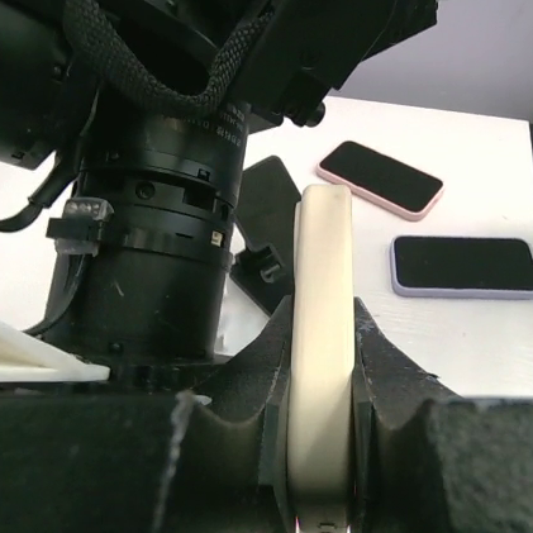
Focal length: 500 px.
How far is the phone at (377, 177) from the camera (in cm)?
64.1
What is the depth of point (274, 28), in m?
0.130
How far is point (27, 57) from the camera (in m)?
0.124
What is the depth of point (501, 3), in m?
0.656
